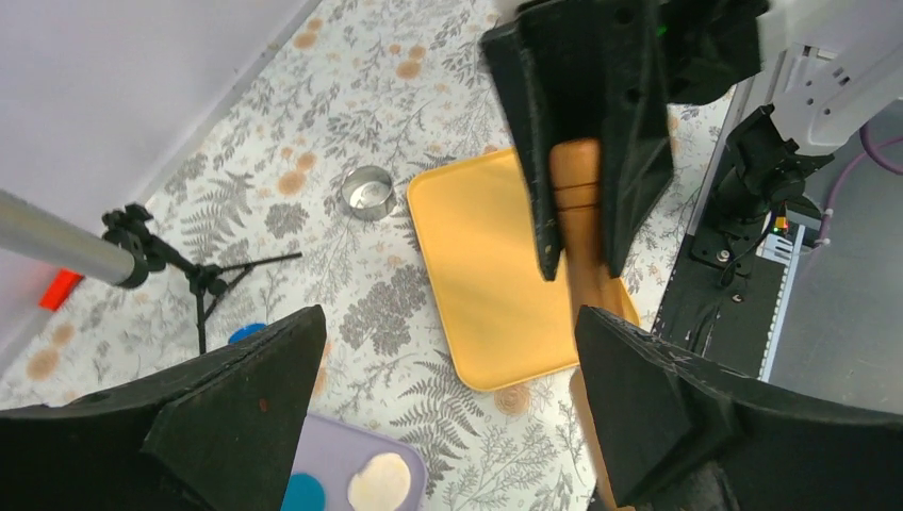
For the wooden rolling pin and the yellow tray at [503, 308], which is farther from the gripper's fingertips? the yellow tray
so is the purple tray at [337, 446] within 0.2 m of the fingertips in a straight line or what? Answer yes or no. no
